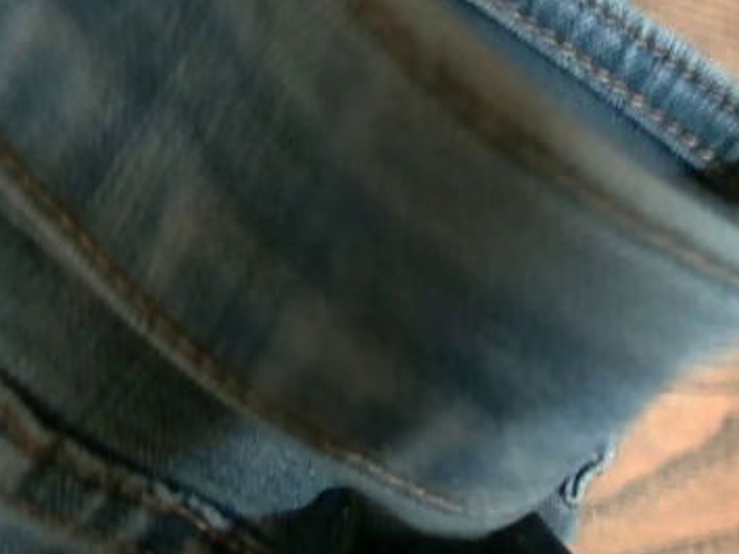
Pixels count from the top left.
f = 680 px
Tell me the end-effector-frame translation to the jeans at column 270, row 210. 2.5 cm to the left; 3.5 cm up; 3.3 cm forward
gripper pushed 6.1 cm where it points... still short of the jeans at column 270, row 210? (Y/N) N
